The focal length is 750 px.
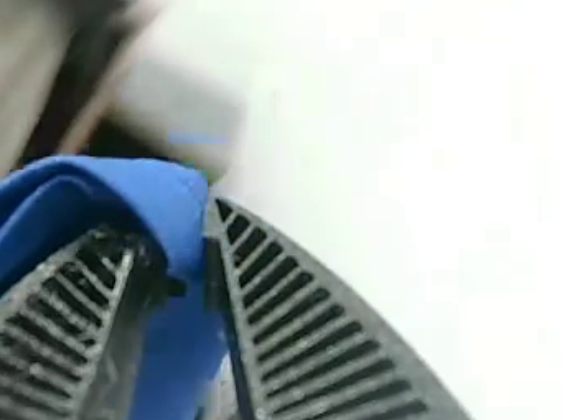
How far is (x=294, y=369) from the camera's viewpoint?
0.310 ft

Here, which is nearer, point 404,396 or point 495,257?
point 404,396

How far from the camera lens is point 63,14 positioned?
0.70 metres

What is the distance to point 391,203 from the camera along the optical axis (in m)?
1.11

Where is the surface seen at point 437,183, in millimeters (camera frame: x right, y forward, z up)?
(221, 1087, 39)

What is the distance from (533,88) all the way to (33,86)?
68.9 centimetres

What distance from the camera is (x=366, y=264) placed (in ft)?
3.63

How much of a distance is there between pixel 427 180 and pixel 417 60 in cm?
20.3

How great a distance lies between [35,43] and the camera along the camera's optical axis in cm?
69.3

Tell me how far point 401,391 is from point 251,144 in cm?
120.1

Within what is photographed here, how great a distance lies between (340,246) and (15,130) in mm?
548

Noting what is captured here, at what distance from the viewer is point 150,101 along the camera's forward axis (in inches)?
54.03

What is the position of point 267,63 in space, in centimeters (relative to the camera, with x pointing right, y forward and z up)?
(-2.2, 129.6, 25.7)

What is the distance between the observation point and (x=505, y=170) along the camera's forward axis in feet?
3.43

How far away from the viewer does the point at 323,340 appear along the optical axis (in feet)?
0.32

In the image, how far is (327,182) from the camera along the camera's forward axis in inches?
46.67

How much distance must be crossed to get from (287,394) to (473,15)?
1.14 meters

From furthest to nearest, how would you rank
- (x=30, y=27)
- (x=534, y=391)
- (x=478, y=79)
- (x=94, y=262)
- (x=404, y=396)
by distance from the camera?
1. (x=478, y=79)
2. (x=534, y=391)
3. (x=30, y=27)
4. (x=94, y=262)
5. (x=404, y=396)

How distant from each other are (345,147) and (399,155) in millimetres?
94

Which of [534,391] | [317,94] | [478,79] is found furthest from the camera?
[317,94]

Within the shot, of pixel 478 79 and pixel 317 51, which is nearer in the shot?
pixel 478 79

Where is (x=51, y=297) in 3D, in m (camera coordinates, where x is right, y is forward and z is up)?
(-0.032, 0.104, -0.012)

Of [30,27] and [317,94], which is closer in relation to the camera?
[30,27]
